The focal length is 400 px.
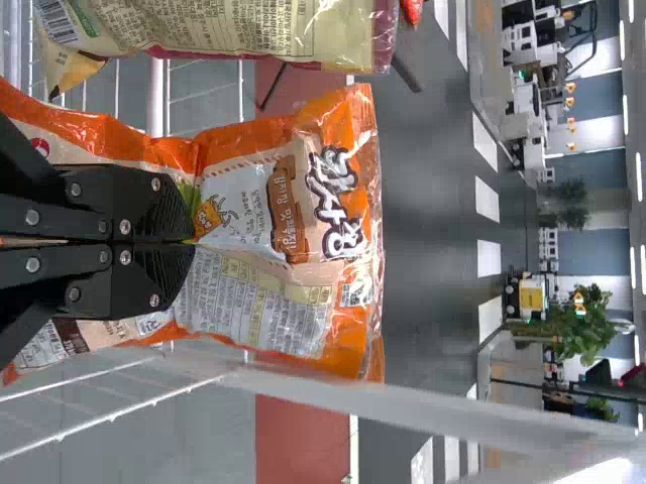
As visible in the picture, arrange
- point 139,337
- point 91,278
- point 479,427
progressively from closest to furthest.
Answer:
point 91,278
point 479,427
point 139,337

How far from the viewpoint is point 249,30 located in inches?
8.48

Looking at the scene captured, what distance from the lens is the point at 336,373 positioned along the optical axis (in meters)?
0.238

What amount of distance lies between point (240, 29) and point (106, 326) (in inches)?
7.11

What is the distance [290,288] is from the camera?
21.5 cm

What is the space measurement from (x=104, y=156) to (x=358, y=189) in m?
0.145

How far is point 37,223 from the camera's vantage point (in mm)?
118

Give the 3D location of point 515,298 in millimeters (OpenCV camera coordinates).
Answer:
(3089, 980, 6518)

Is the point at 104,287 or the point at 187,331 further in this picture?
the point at 187,331

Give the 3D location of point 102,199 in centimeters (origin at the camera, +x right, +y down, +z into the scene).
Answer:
(-8.2, -1.5, 14.4)

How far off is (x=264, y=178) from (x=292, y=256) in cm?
4.5

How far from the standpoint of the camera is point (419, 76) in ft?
4.770

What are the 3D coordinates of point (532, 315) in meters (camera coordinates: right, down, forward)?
(3.304, 1.222, 6.378)

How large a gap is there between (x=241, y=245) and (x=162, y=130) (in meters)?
0.176

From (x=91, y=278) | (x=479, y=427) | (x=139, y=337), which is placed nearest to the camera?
(x=91, y=278)

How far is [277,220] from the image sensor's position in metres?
0.212

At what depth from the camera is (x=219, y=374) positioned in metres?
0.261

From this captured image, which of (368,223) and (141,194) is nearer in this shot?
(141,194)

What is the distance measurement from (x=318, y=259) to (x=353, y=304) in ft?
0.113

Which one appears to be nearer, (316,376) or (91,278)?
(91,278)

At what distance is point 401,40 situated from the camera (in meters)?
1.317

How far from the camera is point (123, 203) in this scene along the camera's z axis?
0.155m

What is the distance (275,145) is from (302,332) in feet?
0.344
